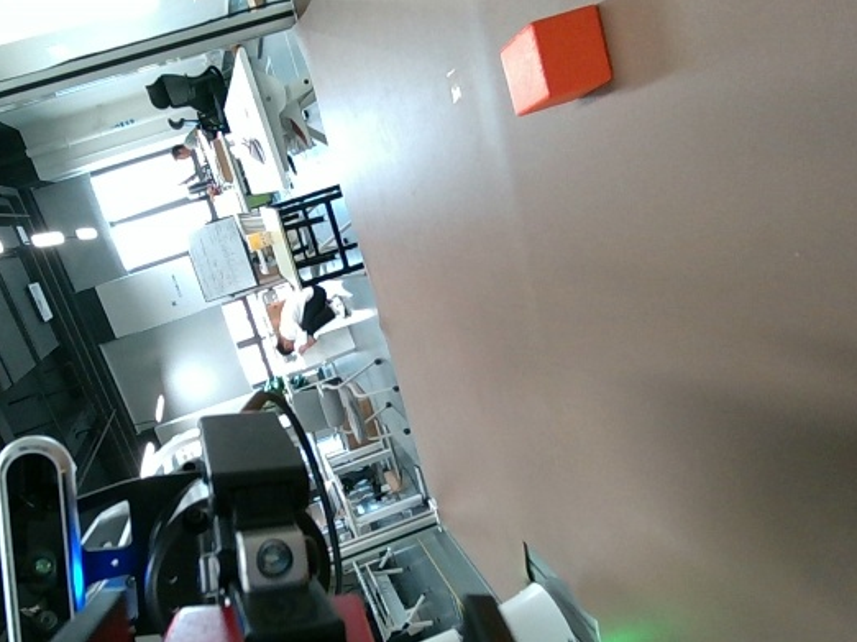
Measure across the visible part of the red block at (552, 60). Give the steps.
Actual span ≈ 6.5 cm
Opposite edges: (506, 74), (605, 45)
Apparent span = √((605 − 506)² + (74 − 45)²) = 103 px
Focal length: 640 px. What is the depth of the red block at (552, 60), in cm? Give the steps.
Distance = focal length × actual span ÷ apparent span = 640 × 6.5 ÷ 103 = 40.4 cm
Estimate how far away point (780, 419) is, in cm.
37.8
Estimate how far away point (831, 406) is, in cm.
33.9
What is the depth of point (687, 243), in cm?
40.3
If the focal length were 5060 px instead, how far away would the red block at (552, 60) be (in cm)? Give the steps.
Distance = focal length × actual span ÷ apparent span = 5060 × 6.5 ÷ 103 = 319.3 cm
